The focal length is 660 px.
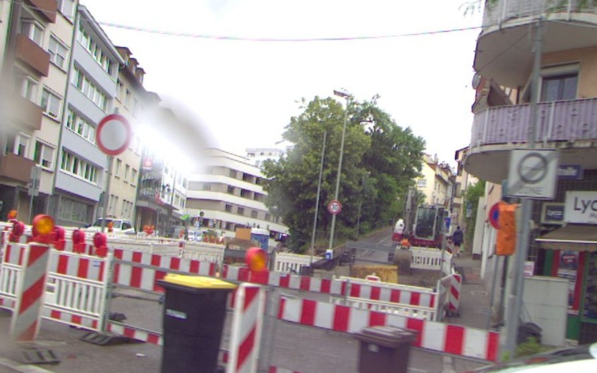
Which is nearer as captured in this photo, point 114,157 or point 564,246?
point 114,157

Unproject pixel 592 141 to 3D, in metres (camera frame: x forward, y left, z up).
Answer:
(14.59, -6.51, 0.95)

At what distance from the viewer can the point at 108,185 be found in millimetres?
54434

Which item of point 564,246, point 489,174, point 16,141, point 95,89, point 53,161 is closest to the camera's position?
point 564,246

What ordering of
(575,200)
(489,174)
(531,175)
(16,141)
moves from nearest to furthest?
(531,175), (575,200), (489,174), (16,141)

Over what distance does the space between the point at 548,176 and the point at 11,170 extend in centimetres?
3226

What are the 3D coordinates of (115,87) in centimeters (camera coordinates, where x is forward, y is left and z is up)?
(5240, 1394, 719)

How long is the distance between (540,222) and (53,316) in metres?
11.3

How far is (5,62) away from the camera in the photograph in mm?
34644

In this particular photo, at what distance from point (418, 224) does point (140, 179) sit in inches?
1549

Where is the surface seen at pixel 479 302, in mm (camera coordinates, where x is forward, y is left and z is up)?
(22091, -6169, -3790)

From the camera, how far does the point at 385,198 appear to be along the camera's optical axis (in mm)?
54575

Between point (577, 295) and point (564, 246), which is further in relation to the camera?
point (577, 295)

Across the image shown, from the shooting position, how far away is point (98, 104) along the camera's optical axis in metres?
49.9

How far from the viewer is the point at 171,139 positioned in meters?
80.6

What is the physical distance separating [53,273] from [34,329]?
182 cm

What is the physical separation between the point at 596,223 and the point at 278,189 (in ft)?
89.2

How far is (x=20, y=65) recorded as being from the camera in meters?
35.6

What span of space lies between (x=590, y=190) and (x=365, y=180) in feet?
86.5

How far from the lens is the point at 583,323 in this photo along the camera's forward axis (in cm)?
1431

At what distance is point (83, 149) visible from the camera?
4604 cm

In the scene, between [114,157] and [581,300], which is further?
[581,300]

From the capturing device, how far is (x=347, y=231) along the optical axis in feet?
148
